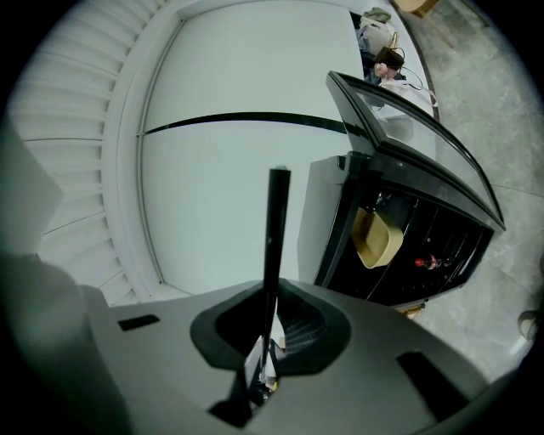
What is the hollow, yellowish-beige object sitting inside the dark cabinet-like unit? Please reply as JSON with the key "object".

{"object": "open container or bowl"}

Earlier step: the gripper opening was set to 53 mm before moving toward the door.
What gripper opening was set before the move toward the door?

The gripper opening was set to 53 mm.

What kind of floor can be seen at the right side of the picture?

Grey tiled floor

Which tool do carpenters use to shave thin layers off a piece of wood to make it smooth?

A hand plane

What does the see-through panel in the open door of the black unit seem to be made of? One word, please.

Glass

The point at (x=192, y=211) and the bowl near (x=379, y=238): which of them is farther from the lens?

point at (x=192, y=211)

